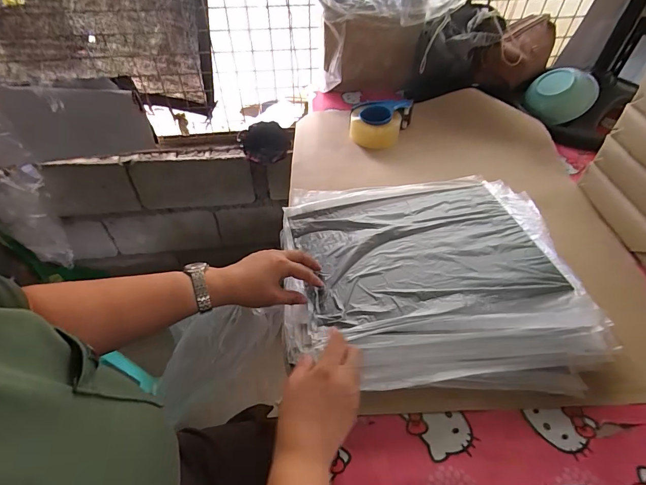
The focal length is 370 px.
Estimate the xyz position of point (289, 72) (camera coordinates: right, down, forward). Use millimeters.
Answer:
(-100, -506, 1087)

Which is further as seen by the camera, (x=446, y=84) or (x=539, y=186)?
(x=446, y=84)

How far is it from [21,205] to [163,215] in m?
0.400

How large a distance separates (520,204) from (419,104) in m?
0.435

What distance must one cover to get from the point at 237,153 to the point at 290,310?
0.832 metres

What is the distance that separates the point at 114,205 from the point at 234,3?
771 millimetres

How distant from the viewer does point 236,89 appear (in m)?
1.123

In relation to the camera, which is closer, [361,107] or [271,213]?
[361,107]

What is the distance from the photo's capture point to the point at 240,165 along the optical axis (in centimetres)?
122.7

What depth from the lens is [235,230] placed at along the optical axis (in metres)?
1.405

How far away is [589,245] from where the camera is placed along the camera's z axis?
26.67 inches

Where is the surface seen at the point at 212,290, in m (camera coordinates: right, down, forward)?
(-0.135, 0.059, 0.446)

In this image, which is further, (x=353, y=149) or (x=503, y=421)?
(x=353, y=149)

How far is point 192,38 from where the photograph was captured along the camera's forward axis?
3.376 ft

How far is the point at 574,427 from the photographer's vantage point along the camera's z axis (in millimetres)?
462

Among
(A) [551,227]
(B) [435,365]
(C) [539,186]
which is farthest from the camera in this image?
(C) [539,186]

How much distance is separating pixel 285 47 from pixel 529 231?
2.681ft

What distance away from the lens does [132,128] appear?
110.7cm

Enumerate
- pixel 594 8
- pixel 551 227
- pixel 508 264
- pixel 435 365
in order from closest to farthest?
pixel 435 365, pixel 508 264, pixel 551 227, pixel 594 8

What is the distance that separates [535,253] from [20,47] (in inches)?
52.90

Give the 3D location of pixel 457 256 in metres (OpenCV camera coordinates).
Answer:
(0.208, 0.021, 0.566)

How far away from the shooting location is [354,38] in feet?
3.039

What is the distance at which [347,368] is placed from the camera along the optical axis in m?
0.388
